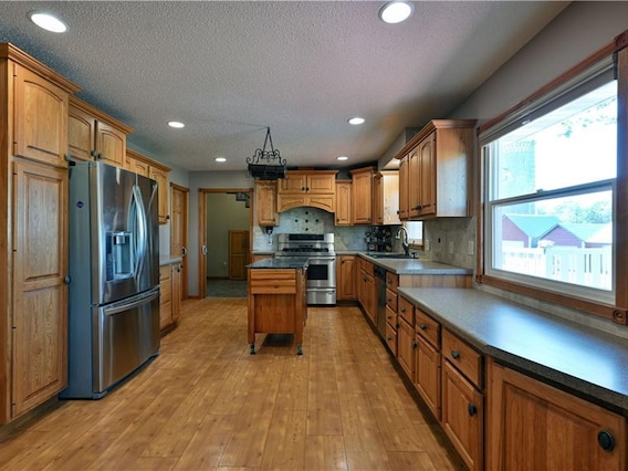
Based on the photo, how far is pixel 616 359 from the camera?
1103mm

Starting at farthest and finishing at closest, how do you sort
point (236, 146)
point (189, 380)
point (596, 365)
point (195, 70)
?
point (236, 146) → point (189, 380) → point (195, 70) → point (596, 365)

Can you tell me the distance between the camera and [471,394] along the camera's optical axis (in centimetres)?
145

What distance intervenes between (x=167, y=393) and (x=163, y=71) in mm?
2500

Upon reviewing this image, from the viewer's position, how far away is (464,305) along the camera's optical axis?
1.92 m

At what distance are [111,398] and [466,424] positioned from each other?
249cm

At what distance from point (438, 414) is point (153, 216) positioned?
289cm

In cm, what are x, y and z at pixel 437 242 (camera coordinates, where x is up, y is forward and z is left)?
(-8, 338, -135)

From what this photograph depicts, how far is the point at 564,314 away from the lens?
1.64 m

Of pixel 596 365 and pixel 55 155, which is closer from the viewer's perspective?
pixel 596 365

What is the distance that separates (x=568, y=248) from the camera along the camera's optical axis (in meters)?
1.69

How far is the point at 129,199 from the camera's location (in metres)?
2.57

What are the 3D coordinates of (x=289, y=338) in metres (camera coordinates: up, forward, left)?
(-1.28, 3.75, 0.31)

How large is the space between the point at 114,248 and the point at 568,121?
317cm

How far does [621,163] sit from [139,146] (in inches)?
191

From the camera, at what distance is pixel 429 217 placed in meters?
2.87

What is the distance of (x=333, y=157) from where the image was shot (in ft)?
16.6

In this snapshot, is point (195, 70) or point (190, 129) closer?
point (195, 70)

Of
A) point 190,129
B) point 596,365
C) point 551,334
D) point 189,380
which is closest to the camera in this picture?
point 596,365

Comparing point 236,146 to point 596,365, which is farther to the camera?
point 236,146

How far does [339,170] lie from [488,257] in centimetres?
382

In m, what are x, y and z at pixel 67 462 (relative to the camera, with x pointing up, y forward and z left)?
(-1.26, 1.64, 1.37)

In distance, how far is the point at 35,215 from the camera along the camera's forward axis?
1.95m
